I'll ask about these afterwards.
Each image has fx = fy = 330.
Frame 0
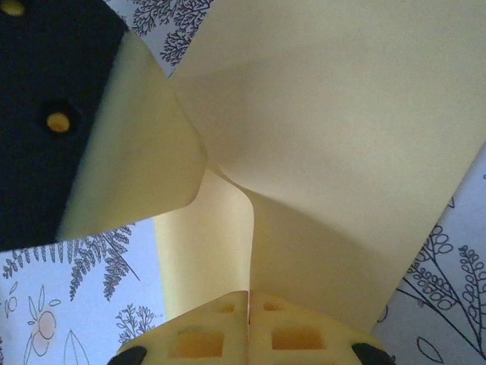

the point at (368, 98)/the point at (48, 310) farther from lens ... the point at (48, 310)
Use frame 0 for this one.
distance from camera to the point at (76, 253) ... 131 mm
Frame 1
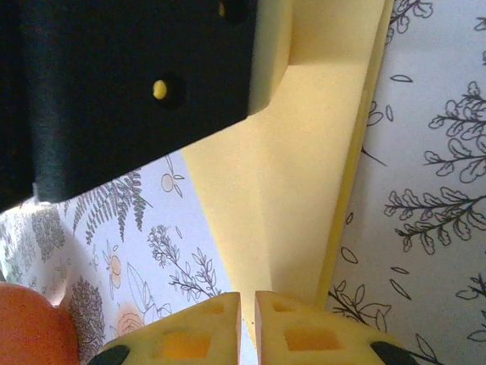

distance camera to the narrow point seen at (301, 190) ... 92 mm
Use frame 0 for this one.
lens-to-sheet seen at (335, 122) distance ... 94 mm
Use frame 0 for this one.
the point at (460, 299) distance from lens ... 76 mm
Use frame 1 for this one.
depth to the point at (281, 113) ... 93 mm
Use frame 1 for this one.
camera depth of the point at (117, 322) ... 179 mm
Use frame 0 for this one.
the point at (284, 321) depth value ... 72 mm
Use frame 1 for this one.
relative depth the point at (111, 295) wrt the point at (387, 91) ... 104 mm
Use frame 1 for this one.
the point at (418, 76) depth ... 73 mm
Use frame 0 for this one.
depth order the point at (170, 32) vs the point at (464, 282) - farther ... the point at (170, 32)
